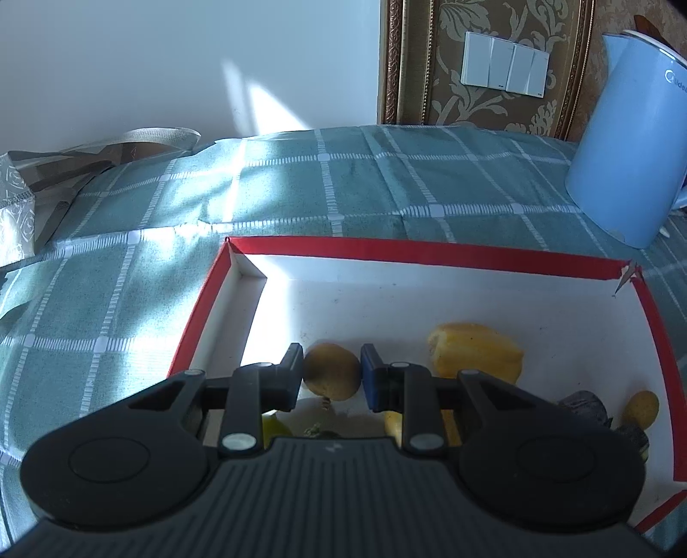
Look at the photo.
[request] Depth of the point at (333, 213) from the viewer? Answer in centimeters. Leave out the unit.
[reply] 26.7
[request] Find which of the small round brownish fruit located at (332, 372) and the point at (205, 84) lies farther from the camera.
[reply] point at (205, 84)
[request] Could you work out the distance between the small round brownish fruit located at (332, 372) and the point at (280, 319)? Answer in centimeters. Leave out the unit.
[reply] 6.8
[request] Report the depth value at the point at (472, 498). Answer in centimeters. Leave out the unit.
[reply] 4.2
